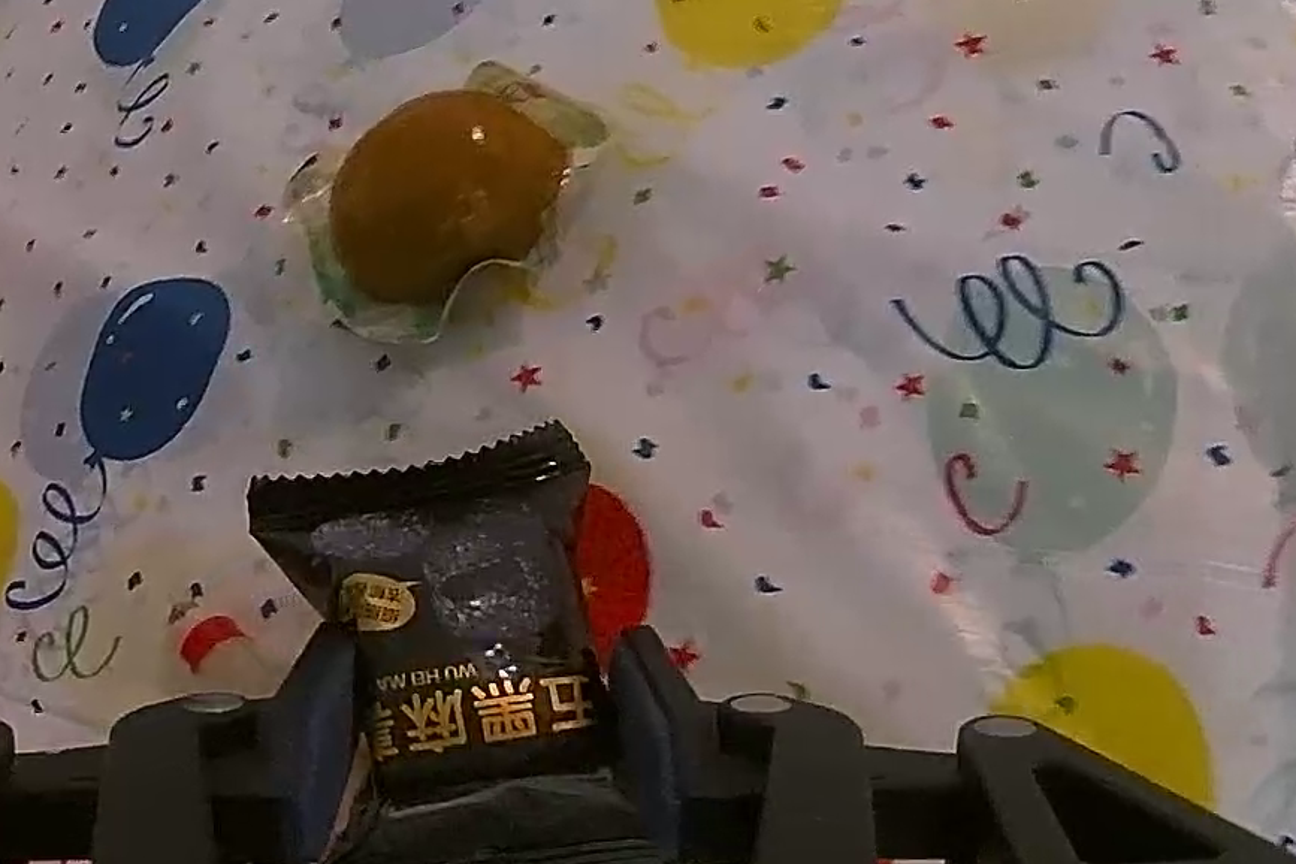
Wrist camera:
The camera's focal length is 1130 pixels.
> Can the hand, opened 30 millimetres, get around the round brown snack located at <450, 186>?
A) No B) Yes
A
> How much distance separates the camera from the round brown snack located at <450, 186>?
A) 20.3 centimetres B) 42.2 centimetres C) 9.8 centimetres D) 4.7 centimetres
A
